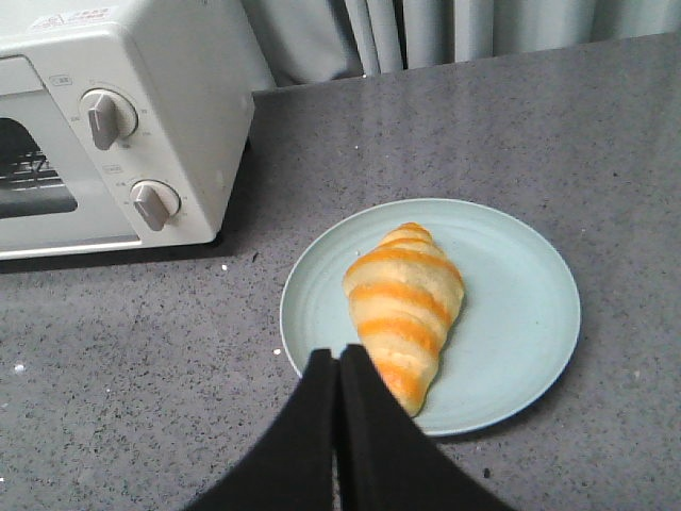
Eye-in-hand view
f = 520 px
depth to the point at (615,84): 53.7 centimeters.
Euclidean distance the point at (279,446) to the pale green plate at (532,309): 31.7 centimeters.
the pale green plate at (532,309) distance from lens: 36.0 centimeters.
